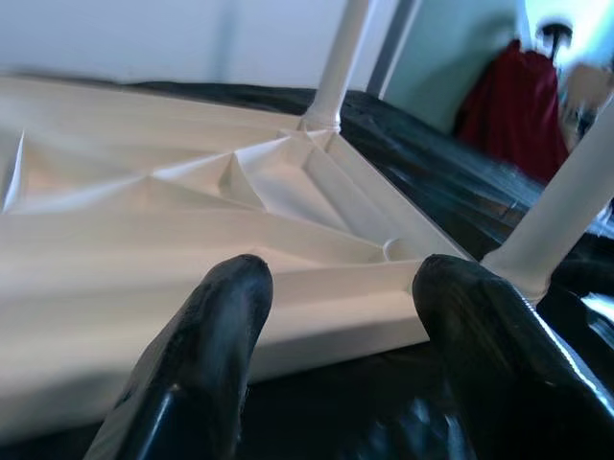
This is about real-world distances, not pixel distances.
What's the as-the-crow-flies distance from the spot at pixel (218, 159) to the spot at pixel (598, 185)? Just about 23.1 cm.
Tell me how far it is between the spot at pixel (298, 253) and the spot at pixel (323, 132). They're about 17.9 cm apart.
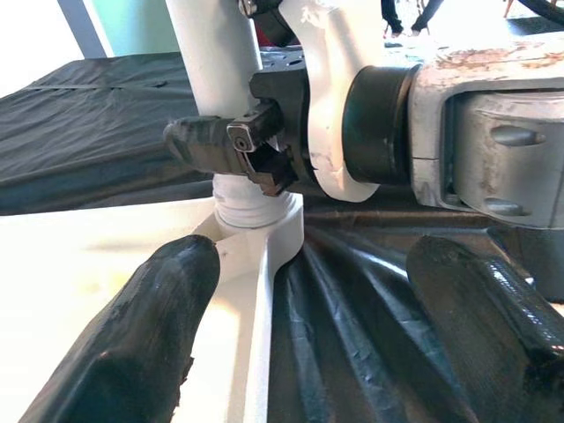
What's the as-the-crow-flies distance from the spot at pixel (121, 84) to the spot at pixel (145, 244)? Just about 31.3 cm.
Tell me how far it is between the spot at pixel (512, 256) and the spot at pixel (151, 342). They're about 19.4 cm apart.
